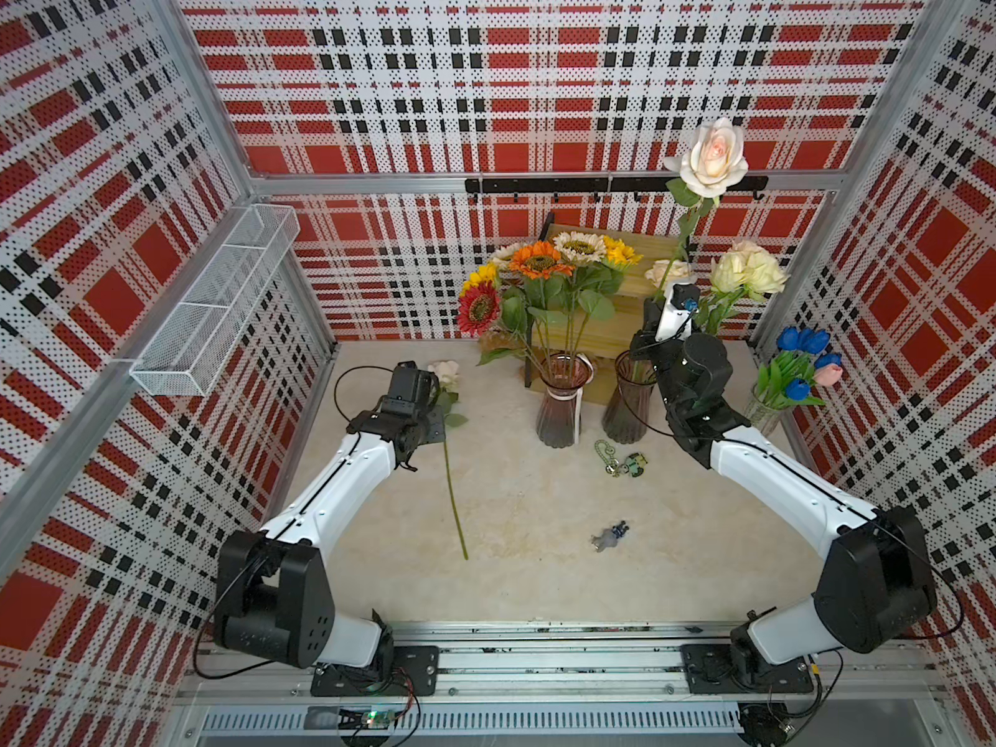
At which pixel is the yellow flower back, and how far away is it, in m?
(488, 271), 0.754 m
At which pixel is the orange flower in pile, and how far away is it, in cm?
(538, 262), 75.2 cm
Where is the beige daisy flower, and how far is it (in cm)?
(585, 251), 75.0 cm
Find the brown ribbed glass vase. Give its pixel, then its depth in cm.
(624, 422), 98.5 cm
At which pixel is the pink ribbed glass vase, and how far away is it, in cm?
(565, 375), 94.2 cm
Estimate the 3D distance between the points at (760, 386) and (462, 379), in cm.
67.3
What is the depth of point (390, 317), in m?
1.245
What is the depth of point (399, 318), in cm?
124.6
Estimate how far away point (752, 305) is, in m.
1.198
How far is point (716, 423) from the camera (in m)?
0.609
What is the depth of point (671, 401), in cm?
65.2
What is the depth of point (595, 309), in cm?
83.2
